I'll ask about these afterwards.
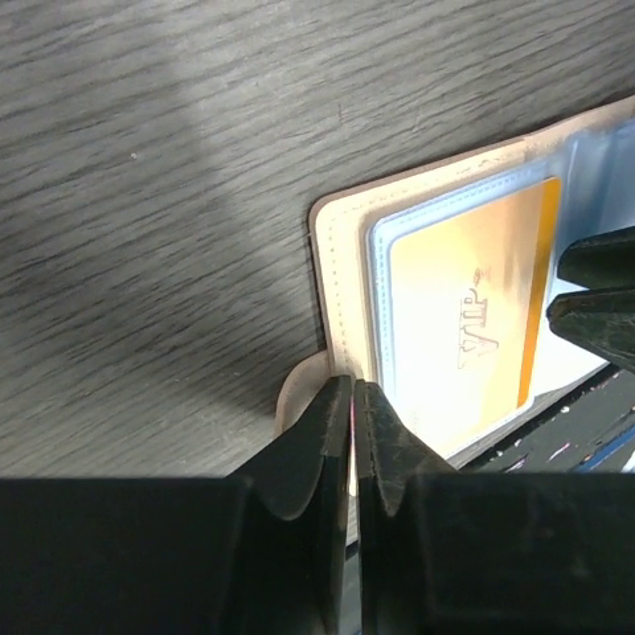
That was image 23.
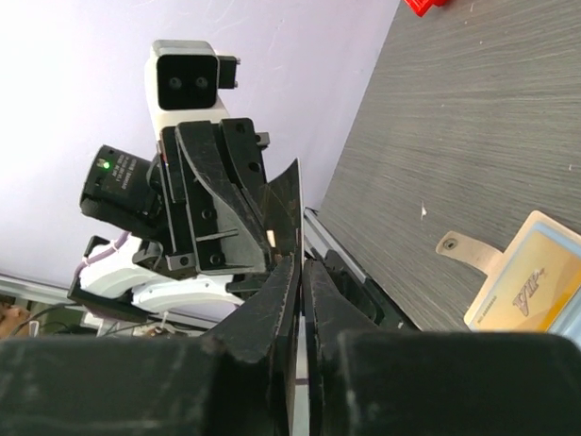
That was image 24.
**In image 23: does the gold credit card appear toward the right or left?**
right

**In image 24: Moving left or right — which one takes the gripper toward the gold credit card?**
right

